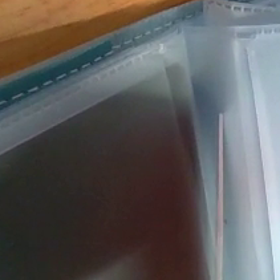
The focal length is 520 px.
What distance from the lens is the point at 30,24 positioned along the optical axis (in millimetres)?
101

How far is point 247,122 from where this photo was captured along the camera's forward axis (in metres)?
0.12

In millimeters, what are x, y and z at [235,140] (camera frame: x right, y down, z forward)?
(22, 0, 119)

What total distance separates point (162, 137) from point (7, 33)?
38mm

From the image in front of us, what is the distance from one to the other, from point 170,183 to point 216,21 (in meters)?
0.04

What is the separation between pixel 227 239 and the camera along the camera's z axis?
133 millimetres

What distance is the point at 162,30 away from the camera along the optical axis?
0.371ft

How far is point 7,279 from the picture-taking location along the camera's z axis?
0.10 meters

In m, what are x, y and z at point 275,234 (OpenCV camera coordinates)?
(0.035, 0.024, 0.130)

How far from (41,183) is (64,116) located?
0.043ft

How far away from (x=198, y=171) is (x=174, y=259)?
0.02 metres

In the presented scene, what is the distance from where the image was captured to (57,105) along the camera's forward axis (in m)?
0.10

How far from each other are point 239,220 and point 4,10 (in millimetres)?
73

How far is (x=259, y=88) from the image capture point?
11.2 centimetres

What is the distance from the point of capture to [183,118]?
118 millimetres

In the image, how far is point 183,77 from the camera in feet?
0.38

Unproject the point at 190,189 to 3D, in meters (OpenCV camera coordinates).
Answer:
(0.012, 0.012, 0.124)

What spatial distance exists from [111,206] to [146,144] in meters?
0.01
